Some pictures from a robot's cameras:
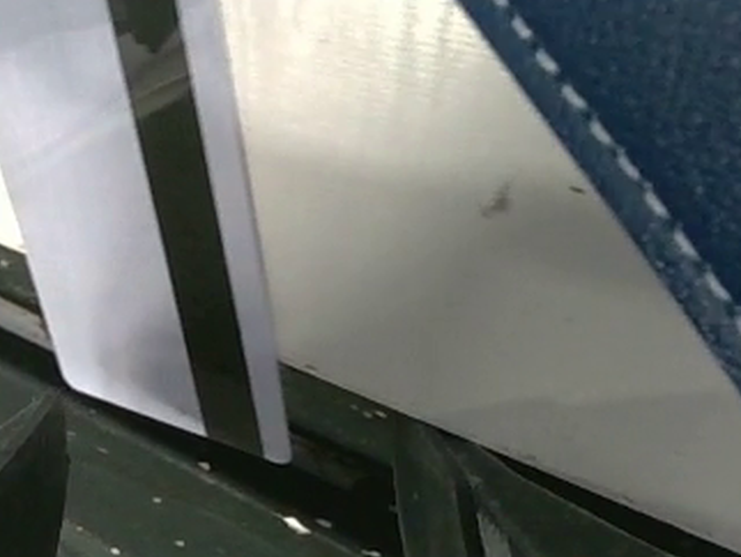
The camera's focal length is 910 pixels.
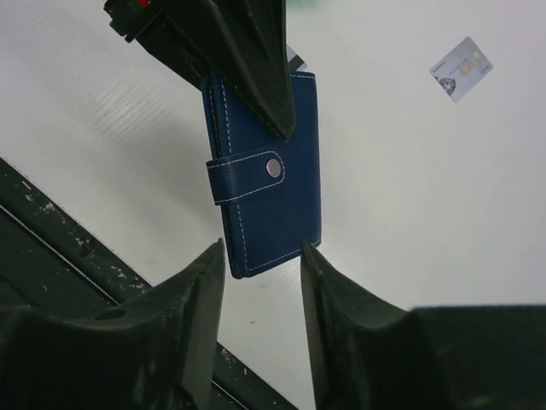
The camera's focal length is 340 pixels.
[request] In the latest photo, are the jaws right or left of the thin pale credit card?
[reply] left
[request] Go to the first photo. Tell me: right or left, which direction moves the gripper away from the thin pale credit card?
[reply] right
